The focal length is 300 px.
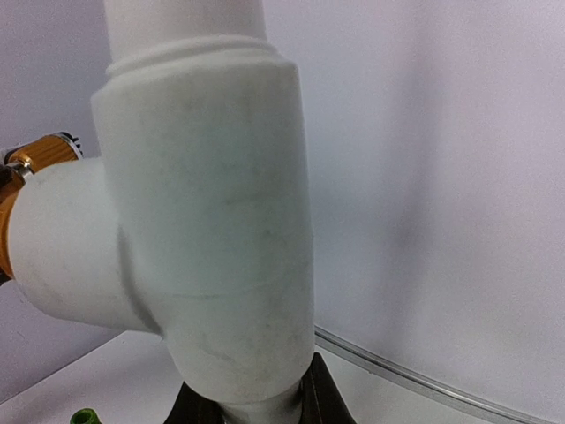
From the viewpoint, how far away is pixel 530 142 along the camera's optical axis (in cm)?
24.6

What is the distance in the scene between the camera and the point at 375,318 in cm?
49.3

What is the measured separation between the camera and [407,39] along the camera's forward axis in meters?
0.301

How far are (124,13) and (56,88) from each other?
58.8 centimetres

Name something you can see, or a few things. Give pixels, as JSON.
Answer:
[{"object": "gold tap", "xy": [18, 177]}]

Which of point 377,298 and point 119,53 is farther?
point 377,298

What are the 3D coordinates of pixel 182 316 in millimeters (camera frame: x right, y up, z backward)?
(-19, -21, -56)

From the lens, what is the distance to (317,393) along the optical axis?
6.5 centimetres

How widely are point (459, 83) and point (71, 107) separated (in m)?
0.636

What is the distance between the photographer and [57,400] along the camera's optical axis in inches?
16.50

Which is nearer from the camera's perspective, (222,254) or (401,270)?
(222,254)

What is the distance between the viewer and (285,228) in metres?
0.057

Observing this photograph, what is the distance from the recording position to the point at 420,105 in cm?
32.5

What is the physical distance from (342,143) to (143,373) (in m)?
0.552

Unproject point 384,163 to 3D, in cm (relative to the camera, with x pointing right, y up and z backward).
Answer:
(14.6, 6.6, -39.0)

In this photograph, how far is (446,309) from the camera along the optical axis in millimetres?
390

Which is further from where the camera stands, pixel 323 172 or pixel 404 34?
pixel 323 172

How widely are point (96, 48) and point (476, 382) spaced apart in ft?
3.051
